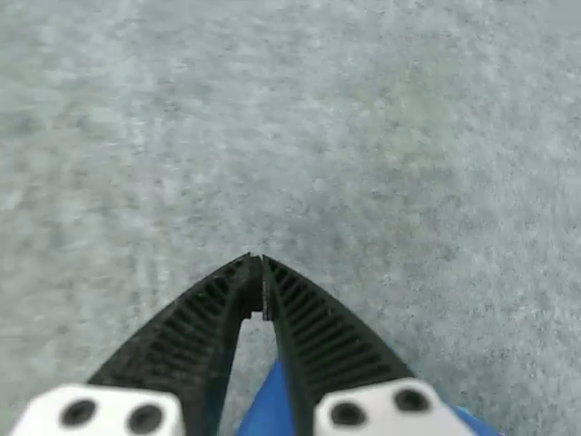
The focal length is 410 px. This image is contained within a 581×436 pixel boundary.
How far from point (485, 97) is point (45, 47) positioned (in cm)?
21.6

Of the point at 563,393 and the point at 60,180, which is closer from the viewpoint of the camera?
the point at 60,180

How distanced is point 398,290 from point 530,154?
10.8 centimetres

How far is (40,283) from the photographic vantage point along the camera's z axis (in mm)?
164

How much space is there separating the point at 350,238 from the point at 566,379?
14.2 centimetres

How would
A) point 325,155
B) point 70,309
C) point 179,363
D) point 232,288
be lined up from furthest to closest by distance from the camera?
point 325,155
point 70,309
point 232,288
point 179,363

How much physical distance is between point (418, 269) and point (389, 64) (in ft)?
0.34

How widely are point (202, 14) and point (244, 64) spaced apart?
29 mm

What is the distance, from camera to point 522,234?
220mm

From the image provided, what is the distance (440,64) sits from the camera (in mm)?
220

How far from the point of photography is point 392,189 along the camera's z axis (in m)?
0.20

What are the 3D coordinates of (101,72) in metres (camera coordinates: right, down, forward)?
(-0.080, -0.061, 0.179)

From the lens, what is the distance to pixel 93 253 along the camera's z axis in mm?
170

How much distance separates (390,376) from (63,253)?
0.14 m

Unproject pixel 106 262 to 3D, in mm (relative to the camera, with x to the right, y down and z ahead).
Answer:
(-74, 21, 171)

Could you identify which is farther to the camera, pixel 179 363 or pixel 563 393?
pixel 563 393

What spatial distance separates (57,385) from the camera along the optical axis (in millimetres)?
162

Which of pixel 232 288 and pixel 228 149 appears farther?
pixel 228 149

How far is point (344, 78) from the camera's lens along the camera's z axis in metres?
0.21

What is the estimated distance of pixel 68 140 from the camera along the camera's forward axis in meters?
0.17

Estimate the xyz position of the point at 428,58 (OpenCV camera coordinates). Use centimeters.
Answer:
(7.6, -8.2, 21.9)

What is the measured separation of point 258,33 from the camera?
0.649 ft

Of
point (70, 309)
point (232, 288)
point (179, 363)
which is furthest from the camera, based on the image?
point (70, 309)
